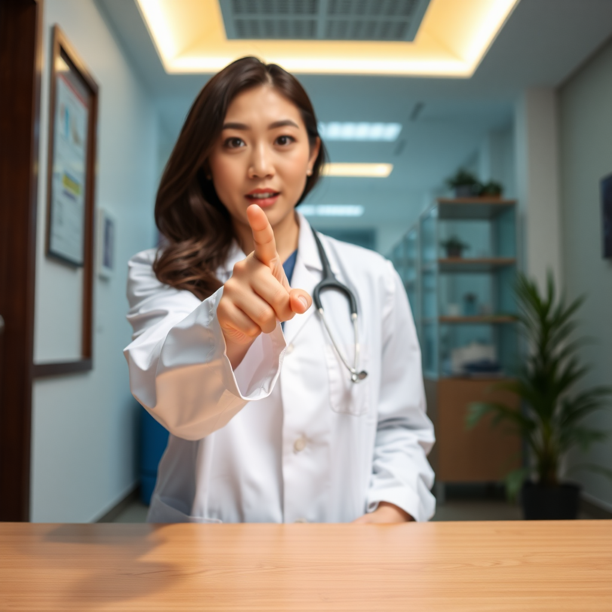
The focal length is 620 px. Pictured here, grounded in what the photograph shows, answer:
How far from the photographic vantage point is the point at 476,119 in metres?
5.67

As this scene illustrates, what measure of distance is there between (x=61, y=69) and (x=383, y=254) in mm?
7580

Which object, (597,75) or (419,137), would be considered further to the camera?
(419,137)

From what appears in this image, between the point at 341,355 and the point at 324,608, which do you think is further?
the point at 341,355

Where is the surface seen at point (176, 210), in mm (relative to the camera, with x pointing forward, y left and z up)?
(1265, 267, 196)

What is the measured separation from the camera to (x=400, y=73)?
4305mm

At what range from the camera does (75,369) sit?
3.09 m

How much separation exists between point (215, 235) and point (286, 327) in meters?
0.25

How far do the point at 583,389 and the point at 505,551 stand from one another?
13.0 feet

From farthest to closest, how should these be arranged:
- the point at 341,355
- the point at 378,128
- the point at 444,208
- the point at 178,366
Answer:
the point at 378,128, the point at 444,208, the point at 341,355, the point at 178,366

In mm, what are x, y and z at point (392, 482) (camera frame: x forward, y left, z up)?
(1132, -159, -324)

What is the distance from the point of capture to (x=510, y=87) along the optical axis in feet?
15.1

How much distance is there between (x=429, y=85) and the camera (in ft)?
14.8

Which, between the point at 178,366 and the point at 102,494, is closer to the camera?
the point at 178,366

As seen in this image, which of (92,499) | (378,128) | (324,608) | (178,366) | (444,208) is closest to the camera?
(324,608)

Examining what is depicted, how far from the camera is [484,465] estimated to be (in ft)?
14.7

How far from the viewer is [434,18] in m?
4.05

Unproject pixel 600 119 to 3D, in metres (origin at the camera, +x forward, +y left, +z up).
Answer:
(3.95, -1.89, 1.19)

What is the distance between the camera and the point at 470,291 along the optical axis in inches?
185

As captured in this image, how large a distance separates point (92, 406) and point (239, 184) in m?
2.72

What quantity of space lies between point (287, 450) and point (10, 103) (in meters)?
2.04

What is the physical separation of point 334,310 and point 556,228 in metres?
3.86

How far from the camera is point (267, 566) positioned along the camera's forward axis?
64 centimetres
